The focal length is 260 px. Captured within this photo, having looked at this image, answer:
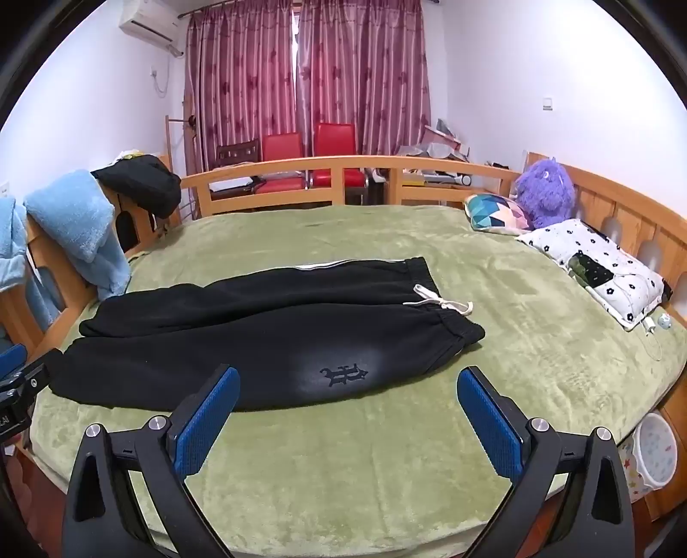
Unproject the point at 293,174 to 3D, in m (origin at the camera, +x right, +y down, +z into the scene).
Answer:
(-0.431, -0.912, 1.875)

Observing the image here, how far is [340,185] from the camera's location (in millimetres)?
1142

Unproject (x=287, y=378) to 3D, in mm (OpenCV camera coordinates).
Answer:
(-96, 134, 394)

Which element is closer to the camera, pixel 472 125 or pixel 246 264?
pixel 246 264

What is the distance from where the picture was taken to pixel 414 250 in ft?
2.69

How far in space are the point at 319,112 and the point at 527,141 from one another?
1.77m

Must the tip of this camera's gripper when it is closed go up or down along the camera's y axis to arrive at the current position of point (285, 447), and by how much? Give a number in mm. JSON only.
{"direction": "down", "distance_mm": 169}

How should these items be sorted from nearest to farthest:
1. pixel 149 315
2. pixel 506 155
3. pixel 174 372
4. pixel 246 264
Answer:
pixel 174 372
pixel 149 315
pixel 246 264
pixel 506 155

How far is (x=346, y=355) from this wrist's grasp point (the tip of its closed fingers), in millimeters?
320

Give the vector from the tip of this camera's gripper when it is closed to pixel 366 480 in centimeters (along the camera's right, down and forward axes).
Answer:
(2.0, 19.3, 13.5)

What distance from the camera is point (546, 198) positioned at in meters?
0.94

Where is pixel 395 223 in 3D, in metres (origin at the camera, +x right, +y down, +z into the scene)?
(0.186, -0.278, 1.026)

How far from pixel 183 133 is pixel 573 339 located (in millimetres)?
3154

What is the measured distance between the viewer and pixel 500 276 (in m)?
0.68

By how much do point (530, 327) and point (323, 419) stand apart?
47.8 cm

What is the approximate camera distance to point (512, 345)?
451 millimetres

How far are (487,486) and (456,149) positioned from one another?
7.856ft

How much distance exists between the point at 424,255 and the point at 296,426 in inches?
24.81

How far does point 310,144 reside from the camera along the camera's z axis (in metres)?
2.13

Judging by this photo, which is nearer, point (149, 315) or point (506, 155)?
point (149, 315)

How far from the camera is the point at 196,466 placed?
0.216 ft

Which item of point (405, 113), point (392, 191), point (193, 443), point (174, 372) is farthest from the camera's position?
point (405, 113)

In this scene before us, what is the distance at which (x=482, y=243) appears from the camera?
35.57 inches

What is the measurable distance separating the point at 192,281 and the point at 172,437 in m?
0.74

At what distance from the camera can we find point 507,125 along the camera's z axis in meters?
1.33

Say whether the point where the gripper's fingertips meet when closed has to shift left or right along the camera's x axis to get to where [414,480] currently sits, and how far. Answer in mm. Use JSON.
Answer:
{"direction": "right", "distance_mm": 80}
